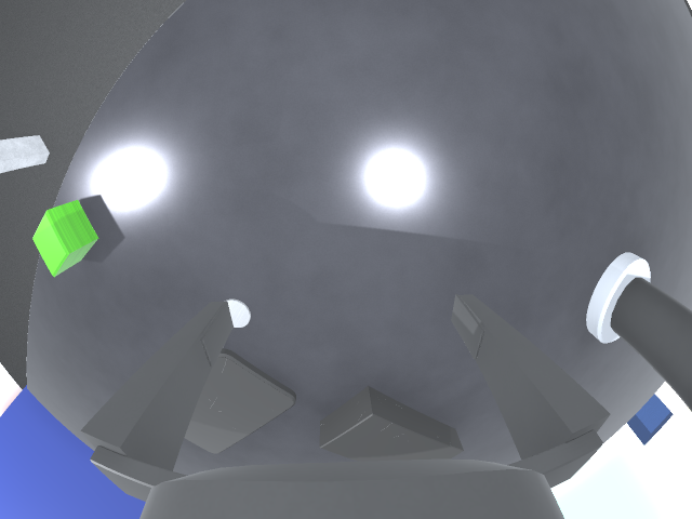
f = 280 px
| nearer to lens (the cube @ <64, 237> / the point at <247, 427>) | the cube @ <64, 237> |
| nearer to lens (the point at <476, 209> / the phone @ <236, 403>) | the point at <476, 209> |
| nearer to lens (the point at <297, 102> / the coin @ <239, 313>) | the point at <297, 102> |
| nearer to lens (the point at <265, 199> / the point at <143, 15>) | the point at <265, 199> |
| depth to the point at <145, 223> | 0.144 meters |
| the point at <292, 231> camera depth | 0.152 meters |
